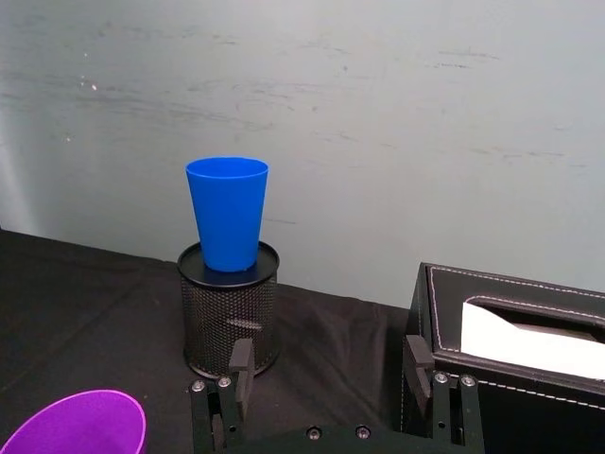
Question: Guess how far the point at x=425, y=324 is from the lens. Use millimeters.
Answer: Depth: 259 millimeters.

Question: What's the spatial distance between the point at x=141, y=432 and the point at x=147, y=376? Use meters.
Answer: Around 0.130 meters, point to point.

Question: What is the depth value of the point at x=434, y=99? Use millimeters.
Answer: About 614 millimeters.

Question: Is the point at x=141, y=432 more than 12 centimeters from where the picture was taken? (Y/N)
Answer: Y

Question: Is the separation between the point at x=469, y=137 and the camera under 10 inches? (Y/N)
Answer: N

